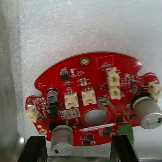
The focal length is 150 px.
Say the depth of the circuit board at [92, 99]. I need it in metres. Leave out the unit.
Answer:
0.097
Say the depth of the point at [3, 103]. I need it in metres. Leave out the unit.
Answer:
0.102
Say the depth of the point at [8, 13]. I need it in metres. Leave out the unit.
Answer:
0.084
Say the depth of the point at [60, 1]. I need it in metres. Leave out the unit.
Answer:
0.085
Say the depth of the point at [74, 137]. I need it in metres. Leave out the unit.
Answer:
0.127
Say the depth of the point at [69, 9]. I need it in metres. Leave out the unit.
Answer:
0.087
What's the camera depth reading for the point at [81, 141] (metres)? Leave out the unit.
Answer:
0.131
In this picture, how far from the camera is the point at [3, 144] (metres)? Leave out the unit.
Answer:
0.113
